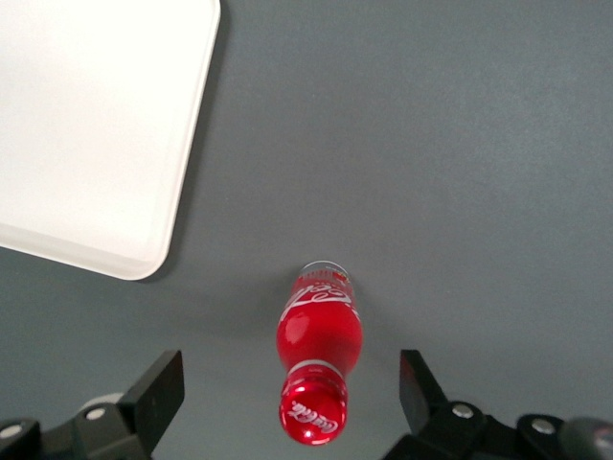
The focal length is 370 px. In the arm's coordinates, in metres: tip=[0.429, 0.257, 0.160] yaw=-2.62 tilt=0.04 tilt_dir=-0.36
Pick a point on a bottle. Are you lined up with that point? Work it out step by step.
Bottle: at (320, 328)
Spot straight below the gripper: (297, 311)
Gap right in the image ≈ 0.013 m
Gap up in the image ≈ -0.005 m
Image right, in the arm's axes = (cos(yaw), sin(yaw)) = (cos(-2.62), sin(-2.62)) = (-0.867, -0.498)
Image up, in the arm's axes = (-sin(yaw), cos(yaw)) = (0.498, -0.867)
Move = gap right × image right + gap up × image up = 0.013 × (-0.867, -0.498) + (-0.005) × (0.498, -0.867) = (-0.014, -0.002) m
Goal = tip + move = (0.429, 0.257) + (-0.014, -0.002) = (0.415, 0.255) m
Distance to move = √((-0.014)² + (-0.002)²) = 0.014 m
Lined up (within 0.02 m)? 0.014 < 0.02, so yes
